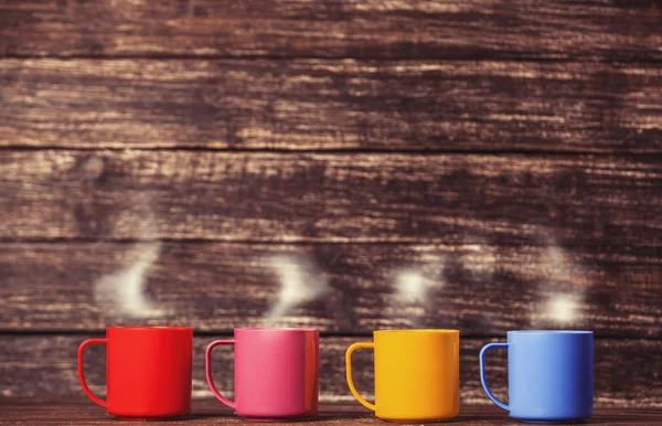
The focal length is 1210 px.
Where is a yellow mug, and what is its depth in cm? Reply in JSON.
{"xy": [413, 374], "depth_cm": 117.7}
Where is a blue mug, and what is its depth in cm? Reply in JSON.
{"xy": [546, 375], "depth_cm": 117.3}
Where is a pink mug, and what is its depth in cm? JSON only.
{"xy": [273, 372], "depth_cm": 119.0}
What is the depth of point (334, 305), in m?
1.44
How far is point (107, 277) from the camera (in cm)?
144.3
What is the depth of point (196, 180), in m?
1.45
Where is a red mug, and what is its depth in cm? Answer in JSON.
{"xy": [145, 371], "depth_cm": 120.5}
